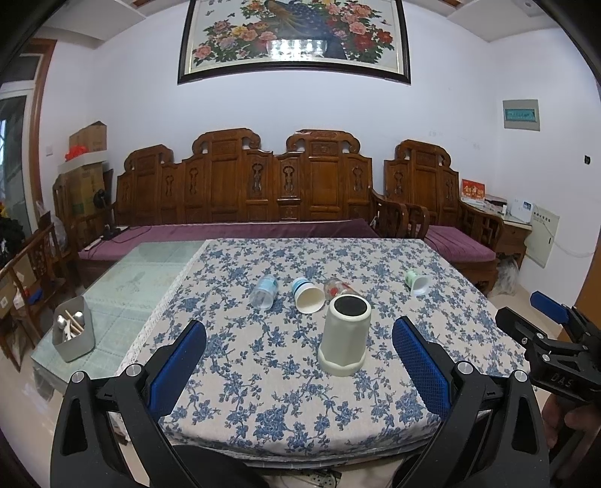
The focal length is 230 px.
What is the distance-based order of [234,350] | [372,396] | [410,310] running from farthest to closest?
[410,310], [234,350], [372,396]

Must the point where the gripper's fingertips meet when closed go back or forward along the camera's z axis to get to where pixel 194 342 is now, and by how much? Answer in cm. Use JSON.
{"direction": "back", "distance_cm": 3.3}

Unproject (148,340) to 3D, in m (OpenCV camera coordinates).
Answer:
(-0.347, 0.196, 0.419)

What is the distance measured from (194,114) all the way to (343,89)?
3.719 feet

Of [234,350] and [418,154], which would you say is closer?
[234,350]

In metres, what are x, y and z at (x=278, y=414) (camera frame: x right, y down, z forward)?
(-0.034, 0.255, 0.304)

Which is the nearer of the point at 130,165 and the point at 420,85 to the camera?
the point at 420,85

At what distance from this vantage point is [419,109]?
1.382 m

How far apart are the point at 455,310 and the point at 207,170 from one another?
167.9 cm

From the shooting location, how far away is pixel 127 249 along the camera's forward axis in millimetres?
1111

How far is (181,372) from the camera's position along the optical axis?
8.1cm

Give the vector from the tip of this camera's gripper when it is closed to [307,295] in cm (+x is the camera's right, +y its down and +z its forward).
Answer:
(1.6, 6.0, 40.4)

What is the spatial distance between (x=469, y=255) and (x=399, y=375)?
1.096 metres

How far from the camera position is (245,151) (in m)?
1.496

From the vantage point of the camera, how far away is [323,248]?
89.7cm

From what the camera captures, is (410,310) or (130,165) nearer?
(410,310)

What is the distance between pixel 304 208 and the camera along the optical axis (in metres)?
1.585

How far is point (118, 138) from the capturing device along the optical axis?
1.388m

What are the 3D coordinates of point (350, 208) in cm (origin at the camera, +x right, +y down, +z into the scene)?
(35.5, -33.2, 159.3)

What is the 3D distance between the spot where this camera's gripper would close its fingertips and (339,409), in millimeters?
291

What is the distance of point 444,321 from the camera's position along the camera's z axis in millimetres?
491

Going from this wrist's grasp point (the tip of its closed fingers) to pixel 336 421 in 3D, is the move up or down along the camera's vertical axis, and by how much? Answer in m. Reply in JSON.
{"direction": "down", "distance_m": 0.228}

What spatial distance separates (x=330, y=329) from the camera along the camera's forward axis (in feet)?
1.162

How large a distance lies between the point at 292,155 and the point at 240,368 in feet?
4.772

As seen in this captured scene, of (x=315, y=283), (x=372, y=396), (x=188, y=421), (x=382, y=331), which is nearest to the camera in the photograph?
(x=188, y=421)

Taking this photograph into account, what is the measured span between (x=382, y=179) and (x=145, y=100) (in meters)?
2.087

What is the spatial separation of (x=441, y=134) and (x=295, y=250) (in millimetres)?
1626
